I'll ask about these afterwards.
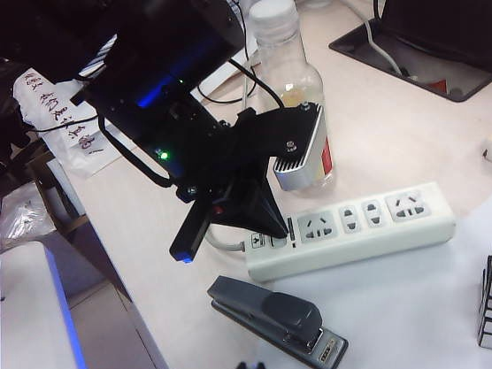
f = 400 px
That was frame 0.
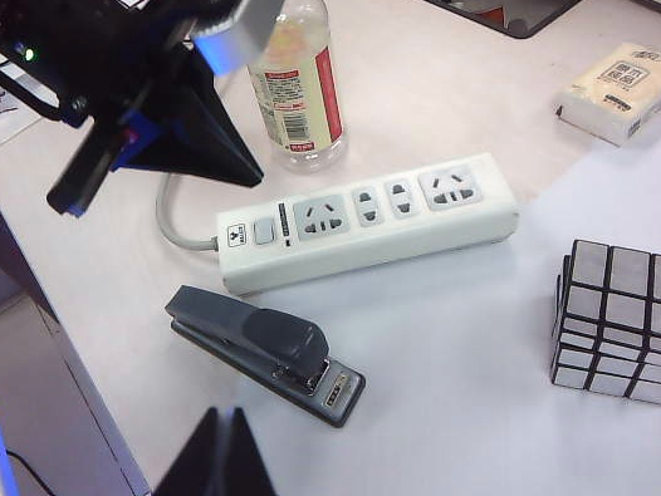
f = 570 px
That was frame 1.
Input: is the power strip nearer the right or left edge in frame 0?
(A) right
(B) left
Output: A
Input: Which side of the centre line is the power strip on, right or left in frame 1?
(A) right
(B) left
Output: A
